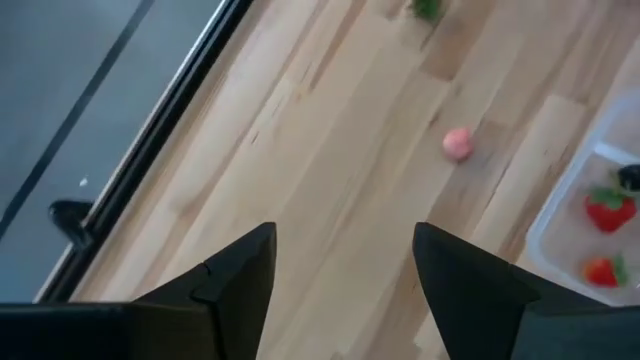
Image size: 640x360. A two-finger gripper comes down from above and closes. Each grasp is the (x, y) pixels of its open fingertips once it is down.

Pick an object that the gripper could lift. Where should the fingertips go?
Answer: [[435, 134], [482, 158]]

